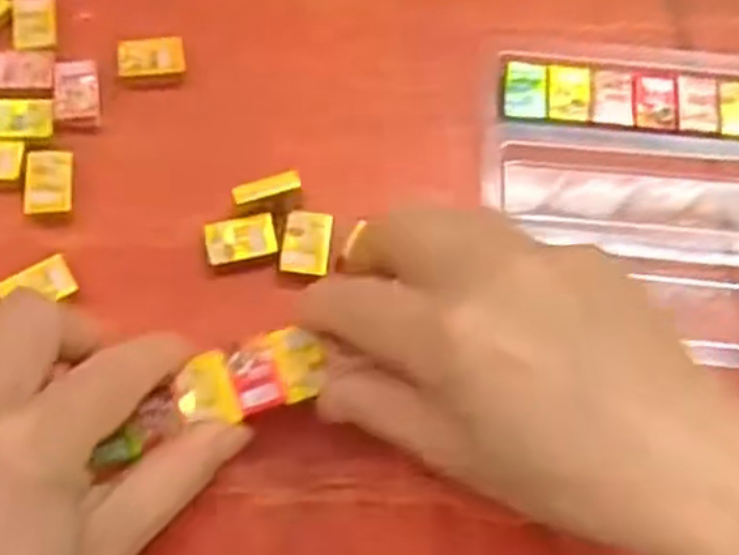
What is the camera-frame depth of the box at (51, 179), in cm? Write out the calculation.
Opposite edges: (47, 149), (47, 216)
Real span parallel to the image plane ≈ 2.5 cm
Apparent span = 216 - 149 = 67 px
Focal length ≈ 880 px
Distance = focal length · real span / apparent span = 880 · 2.5 / 67 = 32.8 cm
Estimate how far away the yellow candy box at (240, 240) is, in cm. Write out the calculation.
Opposite edges: (204, 246), (276, 232)
Real span parallel to the image plane ≈ 2.7 cm
Apparent span = √((276 - 204)² + (246 - 232)²) = 73 px
Distance = focal length · real span / apparent span = 880 · 2.7 / 73 = 32.5 cm
